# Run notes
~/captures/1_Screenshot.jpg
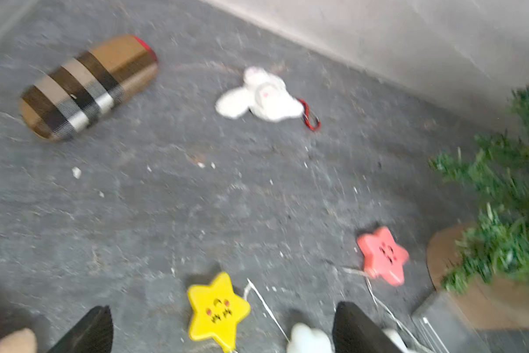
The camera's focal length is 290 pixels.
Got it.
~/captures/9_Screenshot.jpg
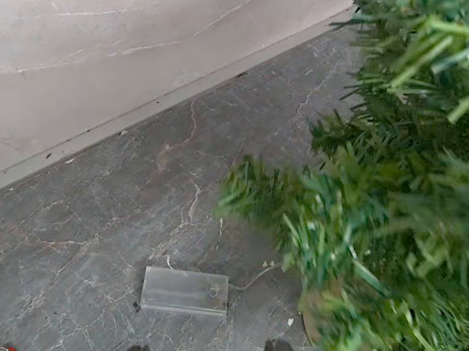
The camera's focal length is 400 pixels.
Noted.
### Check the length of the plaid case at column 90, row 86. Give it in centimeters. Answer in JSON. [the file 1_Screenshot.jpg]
{"answer_cm": 15.6}

